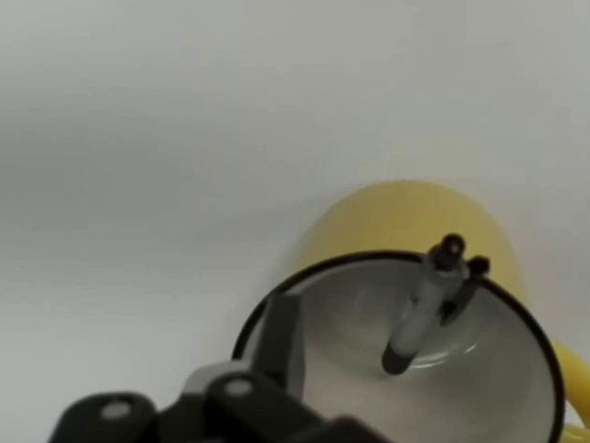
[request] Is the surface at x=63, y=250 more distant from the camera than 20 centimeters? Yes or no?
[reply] yes
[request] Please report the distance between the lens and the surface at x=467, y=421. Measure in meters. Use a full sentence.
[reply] The z-distance from the camera to the surface at x=467, y=421 is 0.234 meters.
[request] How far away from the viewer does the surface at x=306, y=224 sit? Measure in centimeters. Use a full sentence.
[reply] The surface at x=306, y=224 appears at a camera distance of 27.4 centimeters.
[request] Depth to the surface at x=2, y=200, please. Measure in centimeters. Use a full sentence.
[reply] The camera sees the surface at x=2, y=200 at a depth of 29.4 centimeters.
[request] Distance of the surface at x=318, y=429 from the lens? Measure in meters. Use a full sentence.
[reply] The camera is separated from the surface at x=318, y=429 by 0.096 meters.
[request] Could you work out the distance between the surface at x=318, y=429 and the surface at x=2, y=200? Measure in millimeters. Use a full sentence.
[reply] A string stretched from the surface at x=318, y=429 to the surface at x=2, y=200 would measure 234 millimeters.
